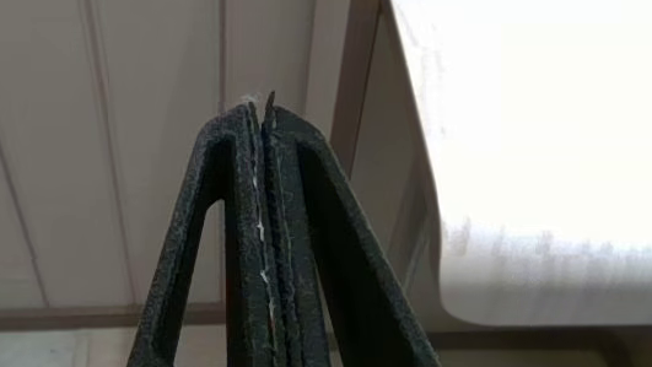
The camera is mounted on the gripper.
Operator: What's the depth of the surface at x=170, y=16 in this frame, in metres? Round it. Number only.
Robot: 0.70
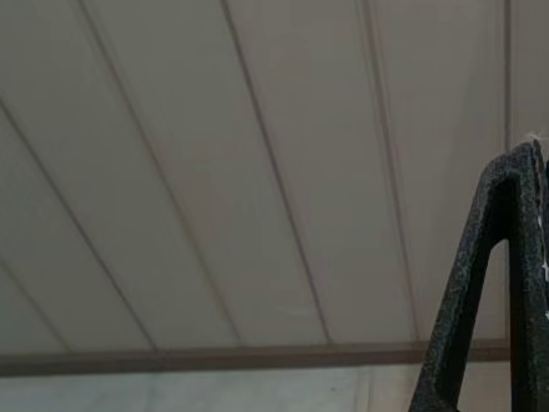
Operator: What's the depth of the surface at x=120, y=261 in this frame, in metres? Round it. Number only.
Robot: 1.01
